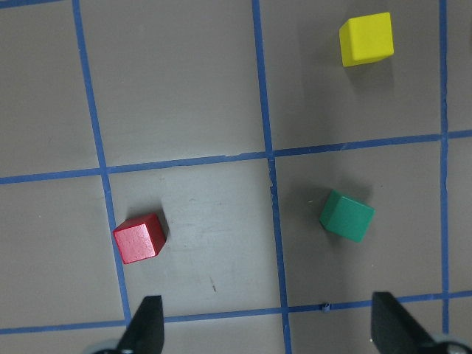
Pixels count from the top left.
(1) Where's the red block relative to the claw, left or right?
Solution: left
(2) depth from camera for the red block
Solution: 45.8 centimeters
